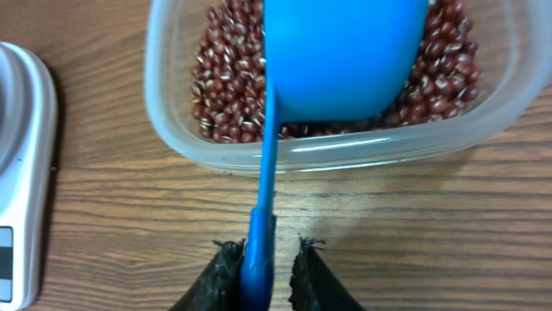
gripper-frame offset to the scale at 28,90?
left by 19.8 cm, then up by 2.6 cm, then forward by 15.0 cm
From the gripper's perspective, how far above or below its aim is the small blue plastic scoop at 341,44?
up by 6.6 cm
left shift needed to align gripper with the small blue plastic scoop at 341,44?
no
